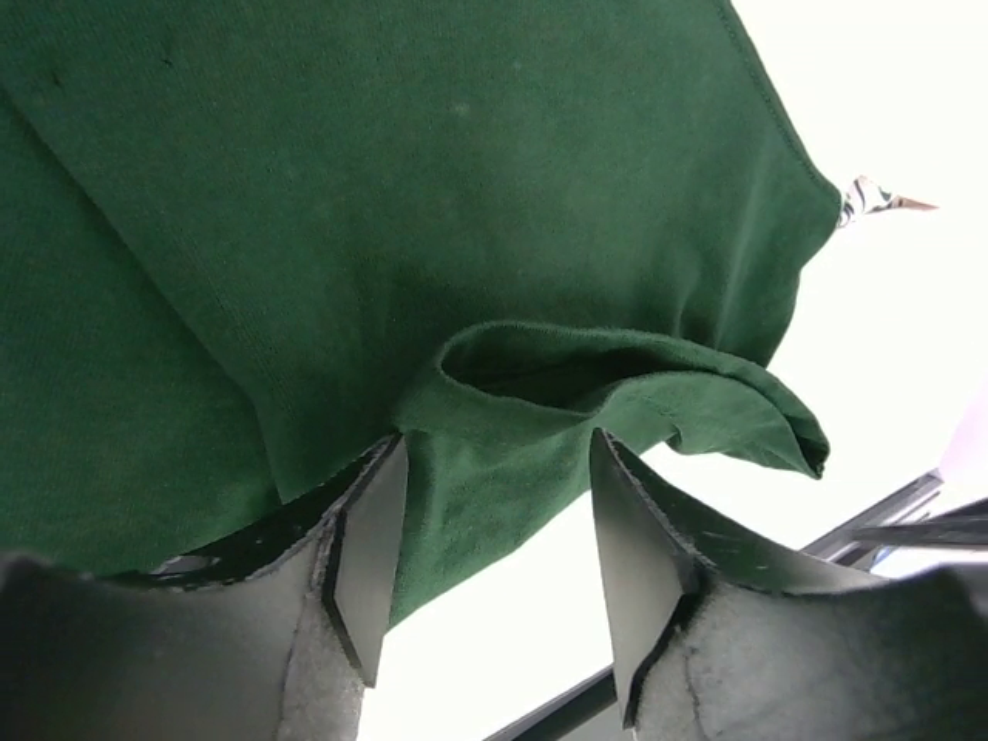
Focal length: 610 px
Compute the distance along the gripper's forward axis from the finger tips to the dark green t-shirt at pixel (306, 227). Close to 0.021 metres.
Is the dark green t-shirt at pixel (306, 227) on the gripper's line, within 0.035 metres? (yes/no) No
